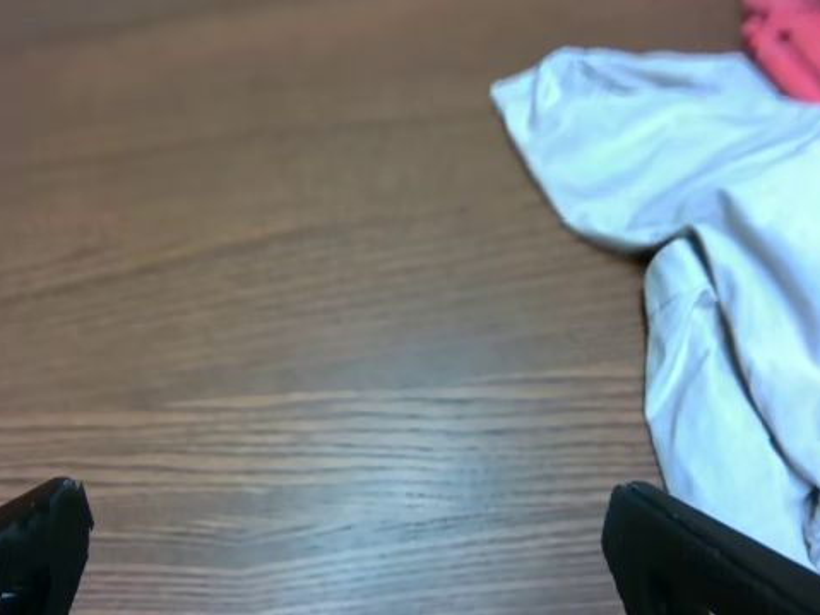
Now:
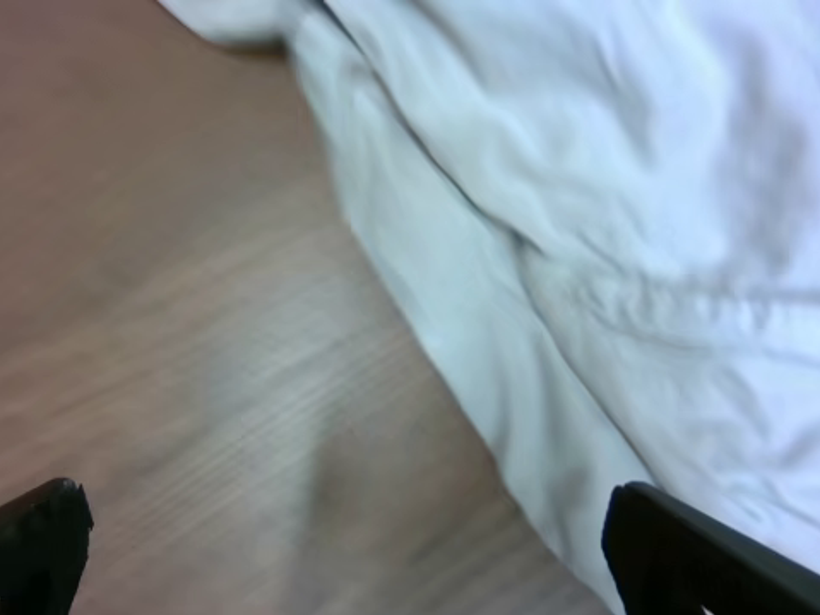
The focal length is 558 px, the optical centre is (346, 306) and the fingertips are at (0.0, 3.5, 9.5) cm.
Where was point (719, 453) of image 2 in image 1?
out of view
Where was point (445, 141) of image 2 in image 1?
[770, 384]
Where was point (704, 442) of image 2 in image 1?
out of view
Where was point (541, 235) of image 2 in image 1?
out of view
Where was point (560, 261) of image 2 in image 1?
out of view
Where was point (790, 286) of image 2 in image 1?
out of view
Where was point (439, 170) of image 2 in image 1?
[753, 407]
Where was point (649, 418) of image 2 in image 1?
out of view
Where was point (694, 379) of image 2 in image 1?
out of view
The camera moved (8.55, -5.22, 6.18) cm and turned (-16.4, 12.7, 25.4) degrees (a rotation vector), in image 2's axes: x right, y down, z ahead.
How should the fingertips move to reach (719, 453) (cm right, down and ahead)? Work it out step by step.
In image 1: out of view, so can't triangulate
Depth by eye ≈ 22.2 cm
Right of the camera ≈ 15.1 cm
Down from the camera ≈ 5.9 cm
Offset = (right, down, depth) - fingertips = (15.1, 5.9, 22.2) - (0.0, 3.5, 9.5) = (15.1, 2.4, 12.7) cm
Between the fingers? no
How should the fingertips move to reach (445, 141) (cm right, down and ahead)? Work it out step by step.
In image 1: (770, 384)
Lens distortion: small
With the camera's turn undone = (770, 384) rotated by (16.4, -12.7, -25.4) degrees = (577, 79)
Disparity in x = 577 - 445 = 132 px
Pixels from centre = 577 - 346 = 231 px
Depth = (focal length × move right - pixels from centre × move ahead) / disparity = (558 × 8.55 - 231 × 6.18) / 132 = (4770.9 - 1427.58) / 132 = 3343.32 / 132 = 25.3 cm
Right of the camera = (x - centre x) × depth / focal length = (445 - 346) × 25.3 / 558 = 4.5 cm
Down from the camera = (y - centre y) × depth / focal length = (141 - 306) × 25.3 / 558 = -7.5 cm
Offset = (right, down, depth) - fingertips = (4.5, -7.5, 25.3) - (0.0, 3.5, 9.5) = (4.5, -11.0, 15.8) cm
Between the fingers? no
